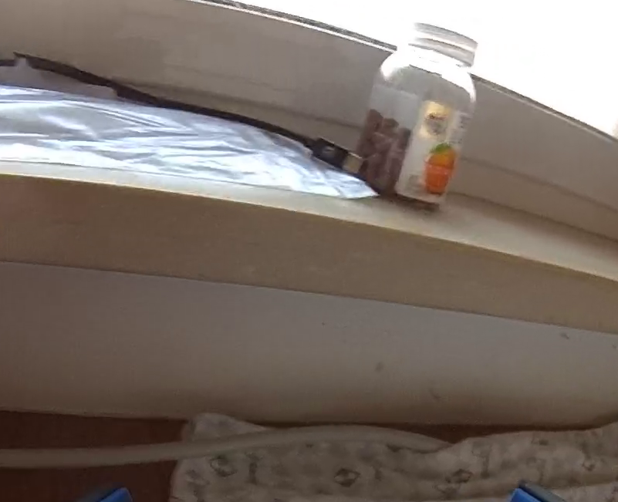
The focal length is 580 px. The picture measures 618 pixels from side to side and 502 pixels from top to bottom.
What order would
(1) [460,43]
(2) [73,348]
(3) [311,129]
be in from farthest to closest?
(3) [311,129], (1) [460,43], (2) [73,348]

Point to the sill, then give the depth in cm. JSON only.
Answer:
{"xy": [542, 254], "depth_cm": 25.1}

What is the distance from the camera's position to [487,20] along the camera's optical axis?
1.188 ft

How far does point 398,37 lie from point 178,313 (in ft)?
0.749

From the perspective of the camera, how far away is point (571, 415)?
1.078 feet

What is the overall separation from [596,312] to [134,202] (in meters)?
0.213

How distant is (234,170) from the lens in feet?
0.708

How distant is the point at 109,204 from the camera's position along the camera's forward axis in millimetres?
169

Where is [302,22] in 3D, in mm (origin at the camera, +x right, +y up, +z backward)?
(-4, 128, -302)

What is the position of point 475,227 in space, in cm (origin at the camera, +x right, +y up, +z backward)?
(7.7, 1.2, -25.7)

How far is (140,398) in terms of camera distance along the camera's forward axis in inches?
9.33

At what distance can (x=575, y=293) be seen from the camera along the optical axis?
0.800 ft

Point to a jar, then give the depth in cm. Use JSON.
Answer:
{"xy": [422, 119], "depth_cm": 25.3}

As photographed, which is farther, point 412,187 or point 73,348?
point 412,187

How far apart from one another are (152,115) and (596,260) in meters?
0.236

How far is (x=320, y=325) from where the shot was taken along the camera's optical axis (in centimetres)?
25.4

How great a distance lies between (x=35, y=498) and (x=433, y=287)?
0.171 meters

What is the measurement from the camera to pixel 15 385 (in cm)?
21.3

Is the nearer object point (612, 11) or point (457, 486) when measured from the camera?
point (457, 486)
